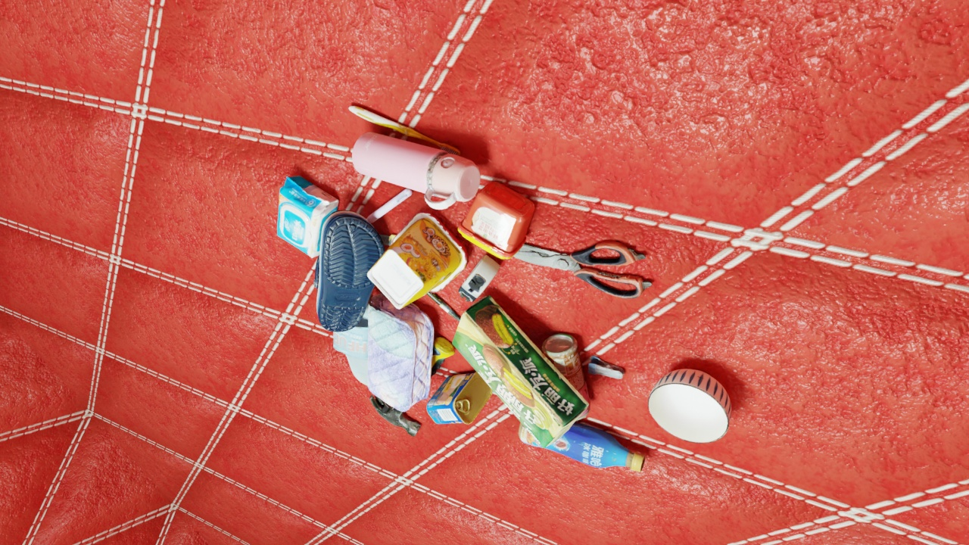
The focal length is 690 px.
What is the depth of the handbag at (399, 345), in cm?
126.8
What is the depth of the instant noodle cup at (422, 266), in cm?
107.7
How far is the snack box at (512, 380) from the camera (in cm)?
111.5
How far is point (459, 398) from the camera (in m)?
1.246
